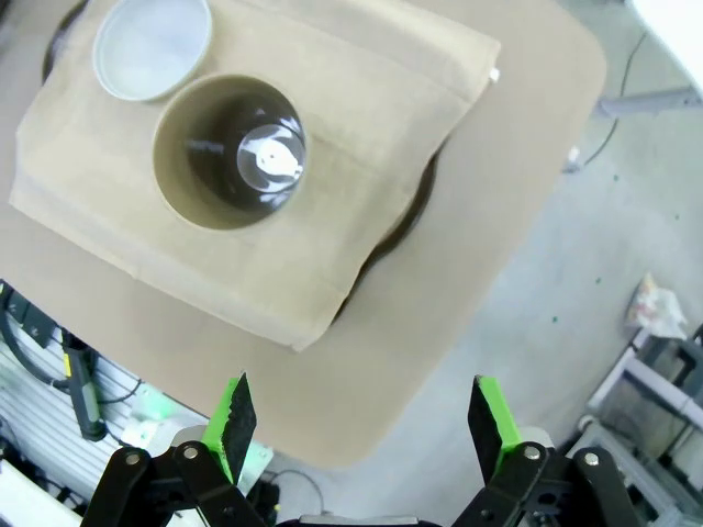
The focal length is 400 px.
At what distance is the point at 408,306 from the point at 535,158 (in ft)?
0.648

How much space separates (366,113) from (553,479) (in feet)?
1.048

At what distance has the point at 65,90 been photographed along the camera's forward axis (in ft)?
0.982

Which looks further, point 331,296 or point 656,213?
point 656,213

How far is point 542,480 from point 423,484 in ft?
5.915

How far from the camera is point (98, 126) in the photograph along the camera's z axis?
1.040 feet

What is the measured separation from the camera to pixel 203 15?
0.938 feet

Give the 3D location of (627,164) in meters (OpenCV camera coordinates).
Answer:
(1.092, -0.438, 1.308)

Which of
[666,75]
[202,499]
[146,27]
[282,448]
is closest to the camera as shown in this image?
[202,499]

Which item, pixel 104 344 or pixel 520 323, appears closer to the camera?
pixel 104 344

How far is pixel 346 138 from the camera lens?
33.9 cm

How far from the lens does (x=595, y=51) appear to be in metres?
0.332

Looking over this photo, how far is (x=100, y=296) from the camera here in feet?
1.221

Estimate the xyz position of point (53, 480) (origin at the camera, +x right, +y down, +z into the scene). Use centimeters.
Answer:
(-67.7, 46.3, 61.3)

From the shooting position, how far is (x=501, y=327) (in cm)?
143.5

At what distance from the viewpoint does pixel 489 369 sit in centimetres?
147.8

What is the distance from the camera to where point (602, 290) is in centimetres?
142.9

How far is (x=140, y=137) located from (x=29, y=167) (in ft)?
0.461

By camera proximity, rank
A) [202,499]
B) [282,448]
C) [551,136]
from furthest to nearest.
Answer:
[282,448]
[551,136]
[202,499]

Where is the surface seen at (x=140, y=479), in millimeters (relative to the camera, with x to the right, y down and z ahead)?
(-52, 49, 76)

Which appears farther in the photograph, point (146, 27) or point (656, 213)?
point (656, 213)

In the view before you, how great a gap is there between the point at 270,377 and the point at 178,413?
10.82 inches

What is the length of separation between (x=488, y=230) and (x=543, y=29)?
0.224m
